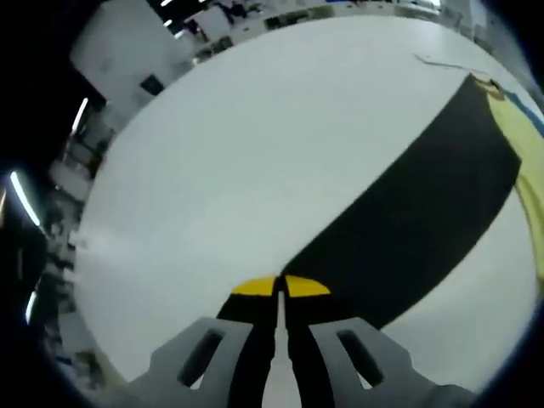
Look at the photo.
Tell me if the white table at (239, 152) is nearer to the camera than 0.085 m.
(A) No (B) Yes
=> A
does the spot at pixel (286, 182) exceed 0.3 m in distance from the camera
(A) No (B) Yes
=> A
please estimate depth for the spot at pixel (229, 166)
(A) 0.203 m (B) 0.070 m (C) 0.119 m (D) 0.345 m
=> A
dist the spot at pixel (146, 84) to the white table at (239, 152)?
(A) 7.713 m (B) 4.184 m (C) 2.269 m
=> C
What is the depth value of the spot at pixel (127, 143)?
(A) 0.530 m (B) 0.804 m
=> A
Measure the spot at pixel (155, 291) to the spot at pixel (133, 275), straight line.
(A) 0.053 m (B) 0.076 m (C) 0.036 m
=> B
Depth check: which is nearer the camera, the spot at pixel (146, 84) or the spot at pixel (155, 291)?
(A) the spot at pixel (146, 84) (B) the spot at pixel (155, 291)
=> B
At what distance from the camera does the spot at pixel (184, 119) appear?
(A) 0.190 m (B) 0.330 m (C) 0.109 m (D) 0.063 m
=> B
